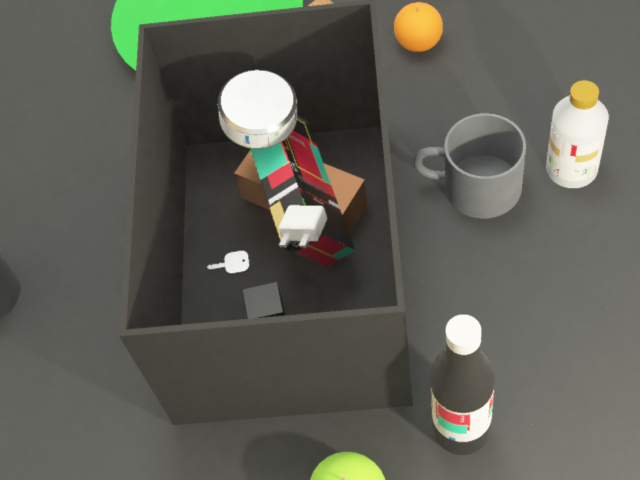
What distance separates the can at pixel [257, 109] from the camera in cm? Leave out the unit. 112.5
If I'm looking through this camera, how far away is the cube at pixel [263, 301] in cm? Leave out the unit. 116.3
Let me know the depth of the box at pixel [303, 185]. I need it in cm. Leave out the unit. 113.8
Between the point at [457, 136] and the mug at pixel [480, 156], what's the distance in cm? Leave out the unit. 6.4
Taking depth into account, what's the distance between the box at pixel [303, 185] and the cube at pixel [263, 301] in cm? Leave out the unit. 13.7
The mug at pixel [480, 156]: more than 200 centimetres from the lens or not? (yes/no) no
The point at [457, 136] is how far from the camera in cm? Leave out the unit. 122.8
